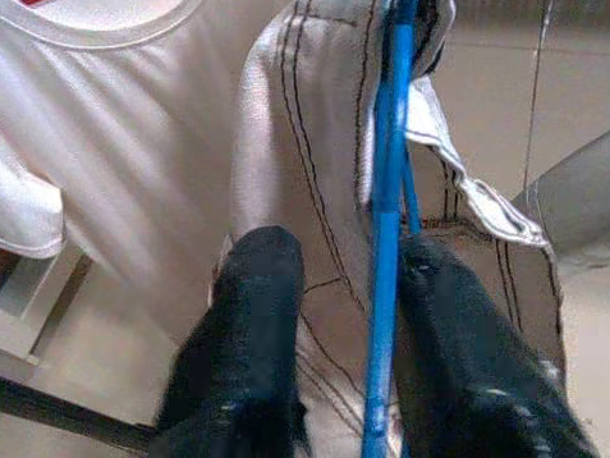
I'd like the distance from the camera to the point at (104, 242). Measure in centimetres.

Somewhere near 58.3 centimetres.

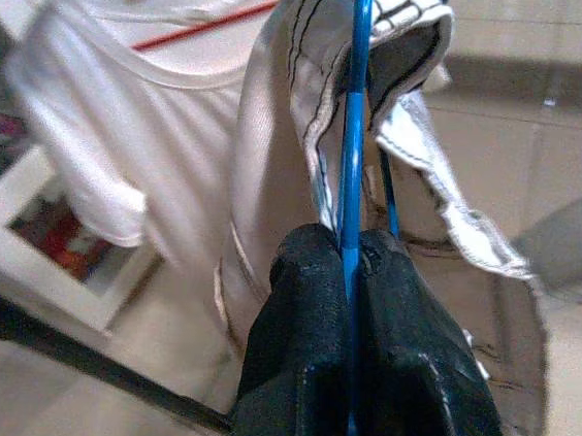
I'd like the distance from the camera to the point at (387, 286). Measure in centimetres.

Somewhere near 7.1 centimetres.

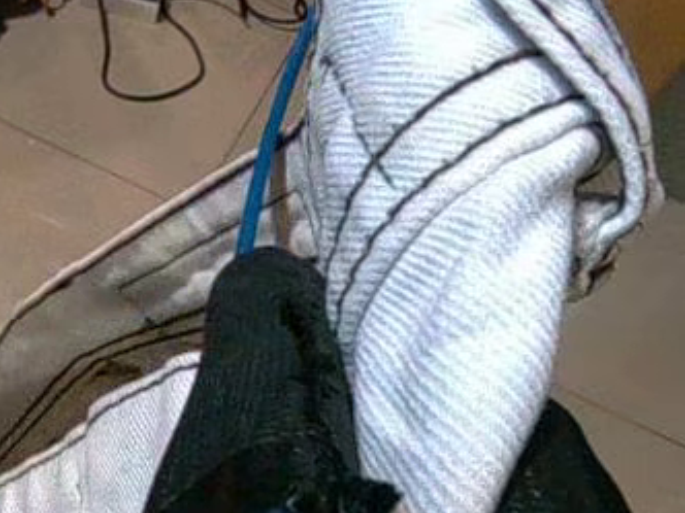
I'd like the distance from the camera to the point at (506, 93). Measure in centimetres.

Somewhere near 6.7 centimetres.

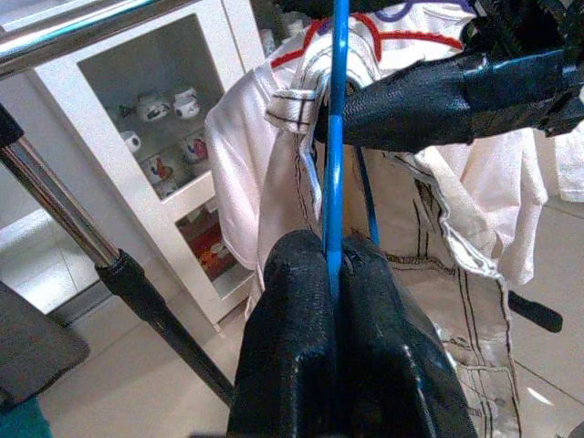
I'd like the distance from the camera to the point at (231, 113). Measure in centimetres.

Somewhere near 44.1 centimetres.

